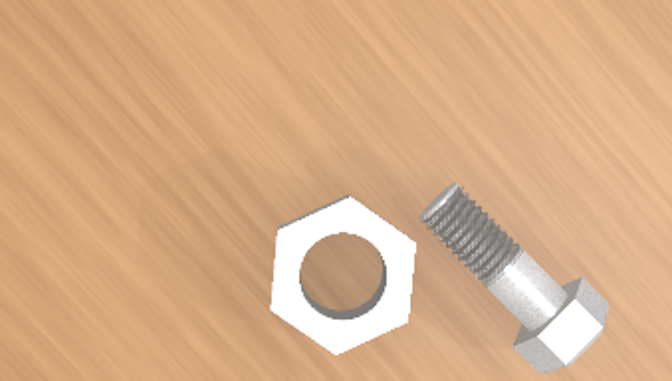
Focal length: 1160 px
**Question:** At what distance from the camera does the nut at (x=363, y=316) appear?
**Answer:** Approximately 32.4 centimeters.

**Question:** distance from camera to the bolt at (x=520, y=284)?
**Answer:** 32.5 centimeters.

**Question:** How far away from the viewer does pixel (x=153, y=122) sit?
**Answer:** The camera is 34.1 centimeters from pixel (x=153, y=122).

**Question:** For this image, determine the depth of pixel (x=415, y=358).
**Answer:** 34.5 centimeters from the camera.

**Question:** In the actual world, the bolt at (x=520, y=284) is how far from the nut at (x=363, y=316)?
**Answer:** 4.5 centimeters or so.

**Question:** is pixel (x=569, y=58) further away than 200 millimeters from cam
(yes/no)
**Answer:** yes

